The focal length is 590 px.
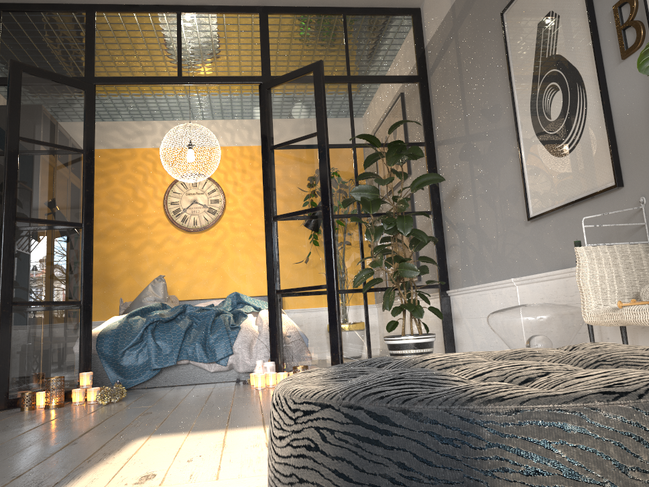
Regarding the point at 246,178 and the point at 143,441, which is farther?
the point at 246,178

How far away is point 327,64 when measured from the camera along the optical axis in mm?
4775

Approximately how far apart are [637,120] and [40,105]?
375cm

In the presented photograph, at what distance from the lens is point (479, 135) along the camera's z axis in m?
3.87

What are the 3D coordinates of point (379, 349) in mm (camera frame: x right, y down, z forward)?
(410, 788, 4511)

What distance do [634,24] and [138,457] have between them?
2455 millimetres

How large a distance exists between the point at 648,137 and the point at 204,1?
3.59 m

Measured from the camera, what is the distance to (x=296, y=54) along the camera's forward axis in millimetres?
4751

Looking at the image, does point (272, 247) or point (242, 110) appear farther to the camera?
point (242, 110)

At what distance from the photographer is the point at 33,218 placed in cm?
402

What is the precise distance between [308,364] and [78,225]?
75.6 inches

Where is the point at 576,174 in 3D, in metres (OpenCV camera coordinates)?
(1.17, -0.32, 2.74)

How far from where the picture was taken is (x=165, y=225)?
23.2 feet

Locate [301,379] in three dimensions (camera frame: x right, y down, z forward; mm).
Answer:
(-31, 183, 817)

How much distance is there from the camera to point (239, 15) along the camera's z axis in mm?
4740

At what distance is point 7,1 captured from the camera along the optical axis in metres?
4.48

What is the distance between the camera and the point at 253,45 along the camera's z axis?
15.5 feet

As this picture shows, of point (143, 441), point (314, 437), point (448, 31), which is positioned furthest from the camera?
point (448, 31)

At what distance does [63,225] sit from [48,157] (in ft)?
1.58

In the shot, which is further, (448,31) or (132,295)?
(132,295)

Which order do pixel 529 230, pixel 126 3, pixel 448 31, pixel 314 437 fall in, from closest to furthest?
pixel 314 437
pixel 529 230
pixel 448 31
pixel 126 3

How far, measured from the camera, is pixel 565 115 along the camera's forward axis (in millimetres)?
2794

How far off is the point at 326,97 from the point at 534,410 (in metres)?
4.41
